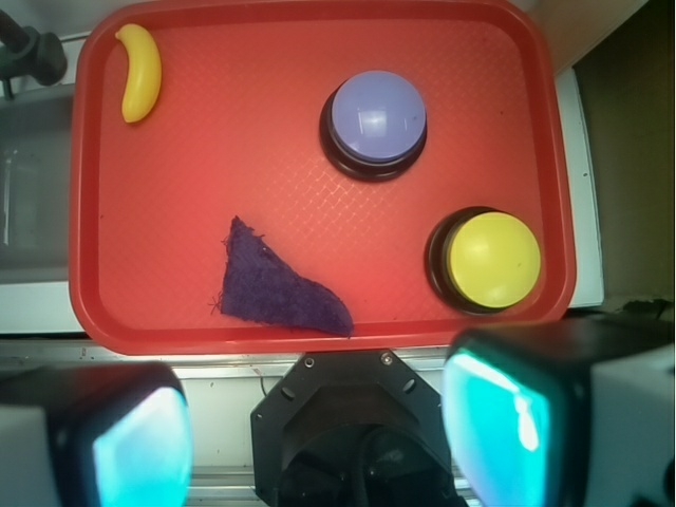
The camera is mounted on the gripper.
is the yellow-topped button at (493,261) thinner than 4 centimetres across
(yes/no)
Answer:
No
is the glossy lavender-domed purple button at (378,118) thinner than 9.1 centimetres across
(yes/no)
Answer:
Yes
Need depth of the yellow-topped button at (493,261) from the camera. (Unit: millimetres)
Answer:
248 millimetres
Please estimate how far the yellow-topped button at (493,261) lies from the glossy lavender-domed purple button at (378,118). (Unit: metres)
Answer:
0.135 metres
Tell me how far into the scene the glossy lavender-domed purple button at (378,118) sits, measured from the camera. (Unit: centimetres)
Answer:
26.1 centimetres
